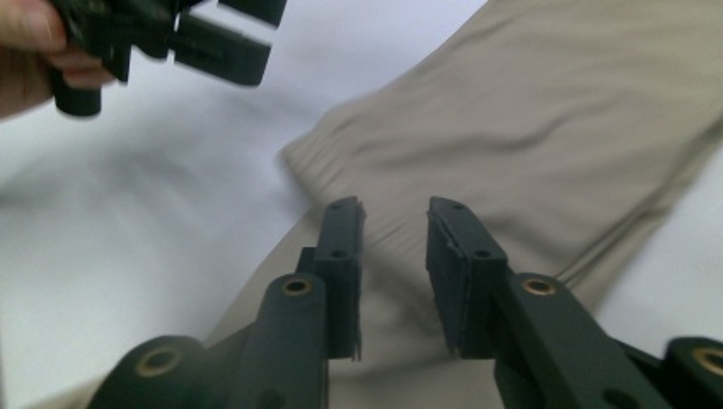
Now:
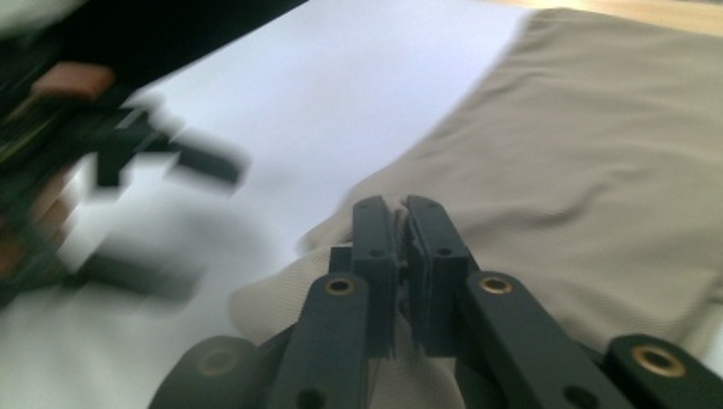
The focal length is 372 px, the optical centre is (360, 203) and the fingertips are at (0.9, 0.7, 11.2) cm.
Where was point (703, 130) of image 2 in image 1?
[672, 69]
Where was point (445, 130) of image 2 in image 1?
[425, 69]
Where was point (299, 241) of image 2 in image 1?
[278, 153]
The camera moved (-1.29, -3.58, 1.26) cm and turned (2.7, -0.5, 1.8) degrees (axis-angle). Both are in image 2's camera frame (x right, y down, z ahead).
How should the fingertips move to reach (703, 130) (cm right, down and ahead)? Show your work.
Same point in image 1: (672, 69)
Lens distortion: small
With the camera's turn undone = (672, 69) rotated by (-2.7, 0.5, -1.8) degrees = (668, 78)
Shift in y = 78 - 130 = -52 px
Pixels from centre = 78 - 203 = -125 px
Depth = (focal length * move down - pixels from centre * move ahead) / shift = (372 * (-3.58) - (-125) * 1.26) / (-52) = (-1331.76 - (-157.5)) / (-52) = -1174.26 / (-52) = 22.6 cm
Right of the camera ≈ 21.0 cm
Down from the camera ≈ -4.5 cm
Offset = (right, down, depth) - fingertips = (21.0, -4.5, 22.6) - (0.9, 0.7, 11.2) = (20.1, -5.2, 11.4) cm
Between the fingers? no
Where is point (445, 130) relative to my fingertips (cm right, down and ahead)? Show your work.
Same point in image 1: (425, 69)
Lens distortion: small
With the camera's turn undone = (425, 69) rotated by (-2.7, 0.5, -1.8) degrees = (423, 86)
Shift in y = 86 - 130 = -44 px
Pixels from centre = 86 - 203 = -117 px
Depth = (focal length * move down - pixels from centre * move ahead) / shift = (372 * (-3.58) - (-117) * 1.26) / (-44) = (-1331.76 - (-147.42)) / (-44) = -1184.34 / (-44) = 26.9 cm
Right of the camera = (x - centre x) * depth / focal length = (445 - 360) * 26.9 / 372 = 6.1 cm
Down from the camera = (y - centre y) * depth / focal length = (130 - 203) * 26.9 / 372 = -5.3 cm
Offset = (right, down, depth) - fingertips = (6.1, -5.3, 26.9) - (0.9, 0.7, 11.2) = (5.2, -6.0, 15.7) cm
Between the fingers? no
